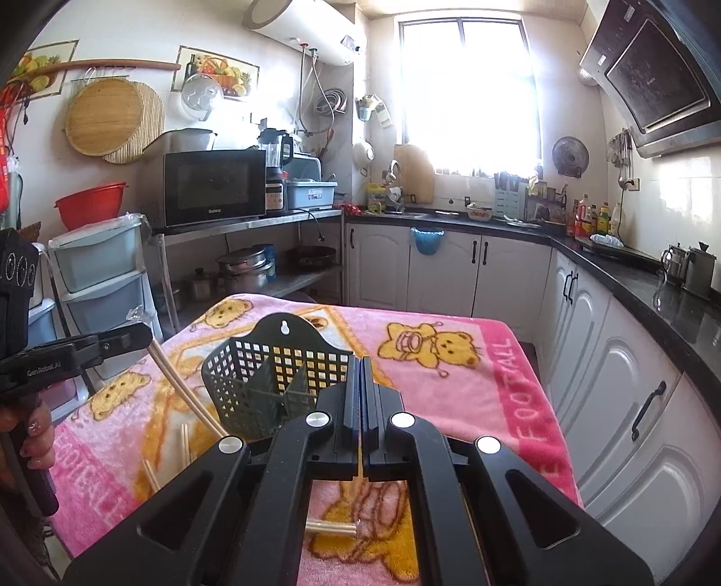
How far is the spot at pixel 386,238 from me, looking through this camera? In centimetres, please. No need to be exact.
Approximately 163 centimetres.
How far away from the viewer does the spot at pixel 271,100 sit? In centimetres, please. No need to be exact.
Approximately 138 centimetres.
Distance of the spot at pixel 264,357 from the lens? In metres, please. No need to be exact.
Approximately 0.35 metres.
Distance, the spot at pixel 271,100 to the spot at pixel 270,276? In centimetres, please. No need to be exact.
Approximately 115 centimetres.
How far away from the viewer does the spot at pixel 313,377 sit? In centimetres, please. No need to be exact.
Approximately 34 centimetres.
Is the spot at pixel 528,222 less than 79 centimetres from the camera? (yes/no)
No.
